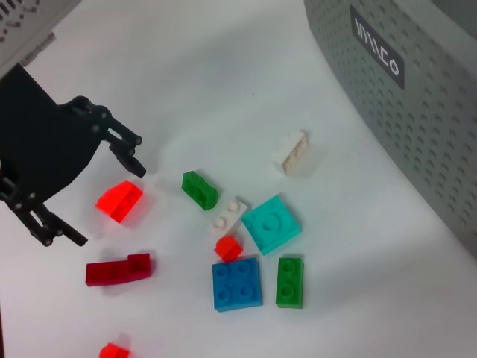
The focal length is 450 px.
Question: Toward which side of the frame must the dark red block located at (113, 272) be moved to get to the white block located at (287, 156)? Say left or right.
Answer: right

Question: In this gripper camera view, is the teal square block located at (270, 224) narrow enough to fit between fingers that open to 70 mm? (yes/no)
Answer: yes

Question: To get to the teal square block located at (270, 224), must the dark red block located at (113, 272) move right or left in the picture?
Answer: right

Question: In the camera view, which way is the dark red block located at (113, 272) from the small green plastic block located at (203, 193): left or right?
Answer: left

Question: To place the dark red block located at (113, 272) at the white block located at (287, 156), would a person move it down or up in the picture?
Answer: up

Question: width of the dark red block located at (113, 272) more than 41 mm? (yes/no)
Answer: no

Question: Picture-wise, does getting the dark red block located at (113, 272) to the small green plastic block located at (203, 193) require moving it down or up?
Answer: up

